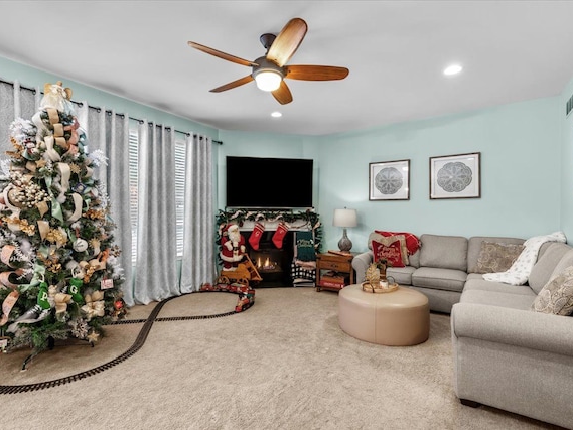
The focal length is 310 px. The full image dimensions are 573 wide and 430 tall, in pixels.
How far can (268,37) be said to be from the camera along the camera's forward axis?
2.32 metres

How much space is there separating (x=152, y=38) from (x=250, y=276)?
3.32m

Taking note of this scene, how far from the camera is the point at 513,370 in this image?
5.62 feet

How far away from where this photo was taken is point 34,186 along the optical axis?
2.23 meters

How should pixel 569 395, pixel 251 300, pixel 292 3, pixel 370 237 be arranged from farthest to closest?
pixel 370 237 > pixel 251 300 > pixel 292 3 > pixel 569 395

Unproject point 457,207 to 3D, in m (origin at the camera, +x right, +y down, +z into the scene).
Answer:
(2.33, -0.09, 4.27)

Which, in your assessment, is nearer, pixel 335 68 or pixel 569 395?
pixel 569 395

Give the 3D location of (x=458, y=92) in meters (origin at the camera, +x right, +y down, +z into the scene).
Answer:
(1.91, -1.37, 3.49)

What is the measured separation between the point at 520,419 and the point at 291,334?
5.55 ft

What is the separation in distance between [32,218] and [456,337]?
298 cm

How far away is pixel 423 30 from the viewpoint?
7.61 feet

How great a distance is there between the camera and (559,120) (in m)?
3.65

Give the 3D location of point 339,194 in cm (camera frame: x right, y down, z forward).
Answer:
(89, -34, 520)

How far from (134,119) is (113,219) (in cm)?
127

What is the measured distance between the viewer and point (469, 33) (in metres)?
2.36

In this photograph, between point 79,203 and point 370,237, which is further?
point 370,237

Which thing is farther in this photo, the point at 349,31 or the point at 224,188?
the point at 224,188

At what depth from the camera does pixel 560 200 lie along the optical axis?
3.67 metres

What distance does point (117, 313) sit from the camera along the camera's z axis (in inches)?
106

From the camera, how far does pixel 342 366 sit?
2.31 m

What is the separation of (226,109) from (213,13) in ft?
6.50

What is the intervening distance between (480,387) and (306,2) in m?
2.55

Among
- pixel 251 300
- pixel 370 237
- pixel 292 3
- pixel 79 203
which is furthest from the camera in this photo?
pixel 370 237
